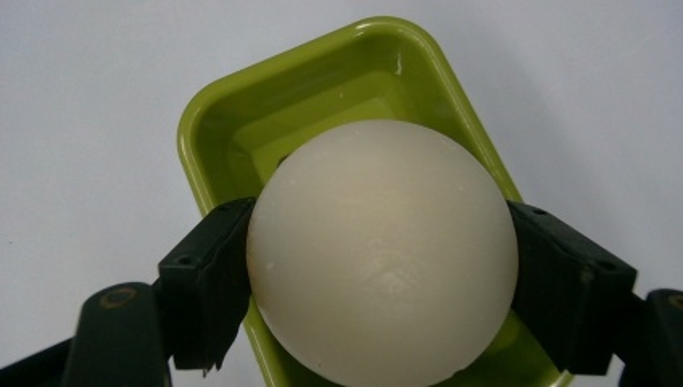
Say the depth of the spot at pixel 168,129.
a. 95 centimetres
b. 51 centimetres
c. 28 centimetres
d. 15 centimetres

d.

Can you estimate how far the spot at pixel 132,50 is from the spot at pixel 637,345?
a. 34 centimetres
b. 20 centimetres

b.

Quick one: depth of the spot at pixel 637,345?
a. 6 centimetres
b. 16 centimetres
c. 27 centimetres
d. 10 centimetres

a.

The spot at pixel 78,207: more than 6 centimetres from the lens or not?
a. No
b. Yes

b.

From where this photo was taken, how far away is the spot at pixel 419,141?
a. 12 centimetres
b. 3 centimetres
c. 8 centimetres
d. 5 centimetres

c.

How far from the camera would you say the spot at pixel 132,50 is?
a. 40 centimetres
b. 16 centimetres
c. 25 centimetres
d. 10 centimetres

b.

